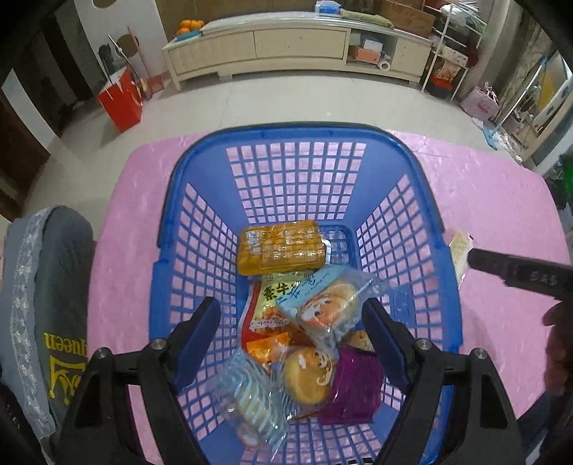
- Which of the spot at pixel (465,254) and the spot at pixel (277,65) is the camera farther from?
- It would be the spot at pixel (277,65).
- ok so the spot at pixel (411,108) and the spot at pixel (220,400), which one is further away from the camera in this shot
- The more distant is the spot at pixel (411,108).
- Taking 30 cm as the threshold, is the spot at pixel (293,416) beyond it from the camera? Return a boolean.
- false
